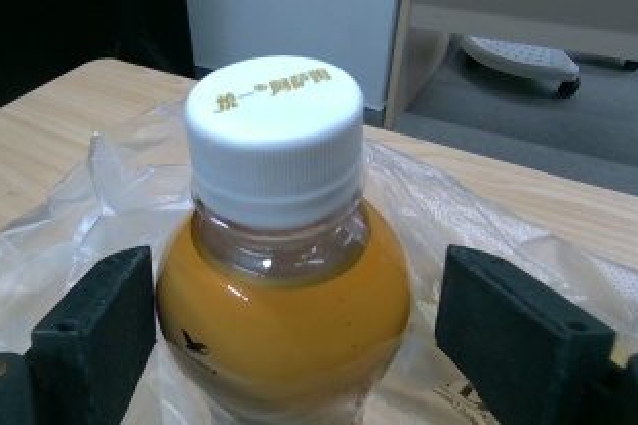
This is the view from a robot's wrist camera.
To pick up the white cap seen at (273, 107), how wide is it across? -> About 27 mm
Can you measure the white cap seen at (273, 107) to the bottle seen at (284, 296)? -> About 29 mm
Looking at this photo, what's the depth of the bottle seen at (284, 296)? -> About 68 mm
